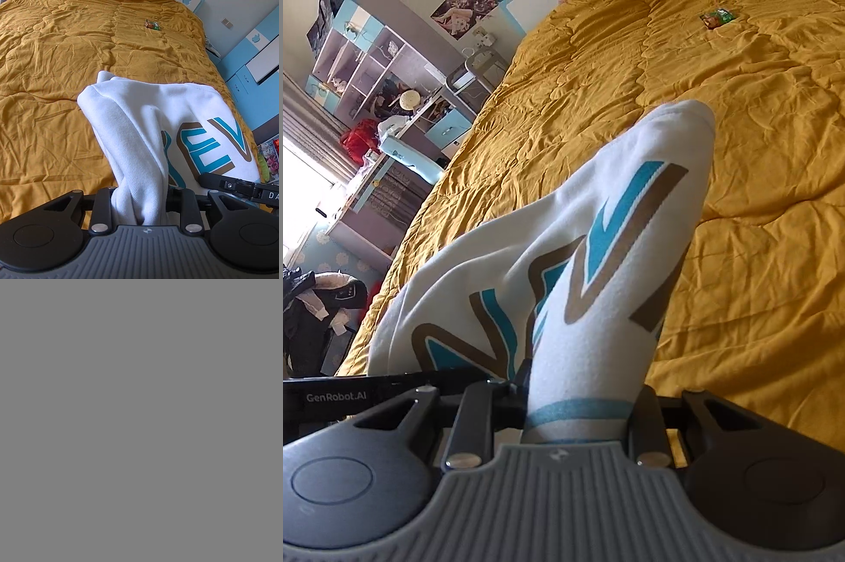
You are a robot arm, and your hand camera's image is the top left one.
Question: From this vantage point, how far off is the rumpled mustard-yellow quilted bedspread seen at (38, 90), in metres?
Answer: about 0.317 m

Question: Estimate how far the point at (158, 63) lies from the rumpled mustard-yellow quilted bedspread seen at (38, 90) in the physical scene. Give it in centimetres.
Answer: about 43.8 cm

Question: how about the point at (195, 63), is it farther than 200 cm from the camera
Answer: no

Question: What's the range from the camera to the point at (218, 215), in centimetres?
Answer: about 6.8 cm

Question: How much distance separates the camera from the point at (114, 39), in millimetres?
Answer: about 561 mm

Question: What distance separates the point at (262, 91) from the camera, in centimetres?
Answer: about 131.6 cm

